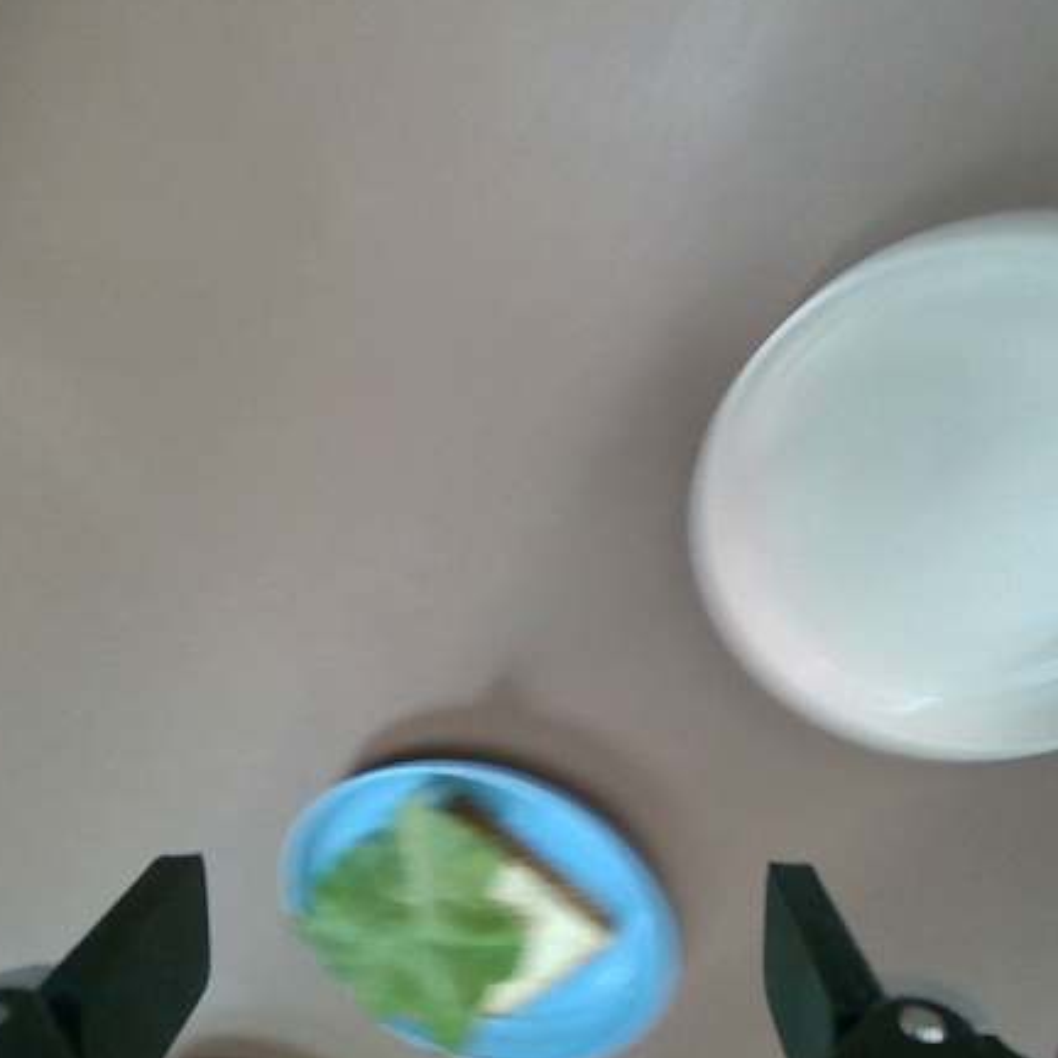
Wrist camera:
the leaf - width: 4.1 inches.
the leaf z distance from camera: 18.2 inches.
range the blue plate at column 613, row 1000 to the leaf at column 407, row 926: 4.5 inches.
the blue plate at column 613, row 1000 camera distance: 18.9 inches.
